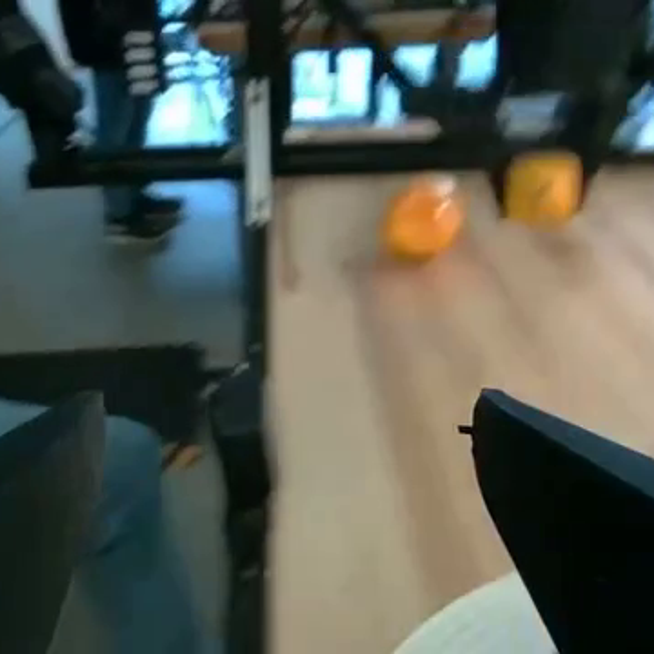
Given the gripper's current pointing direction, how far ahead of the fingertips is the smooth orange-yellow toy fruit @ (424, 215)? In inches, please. 15.9 in.
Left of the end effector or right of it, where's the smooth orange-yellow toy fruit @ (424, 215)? Right.
